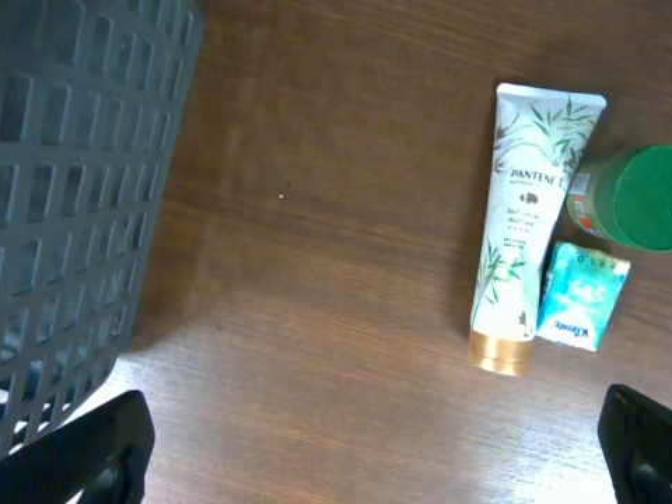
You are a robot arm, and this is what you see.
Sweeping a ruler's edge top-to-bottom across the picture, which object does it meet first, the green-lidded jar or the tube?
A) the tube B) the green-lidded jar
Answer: A)
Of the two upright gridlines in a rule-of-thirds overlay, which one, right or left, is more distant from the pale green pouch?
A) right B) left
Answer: B)
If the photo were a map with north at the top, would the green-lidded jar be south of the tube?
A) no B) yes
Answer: B)
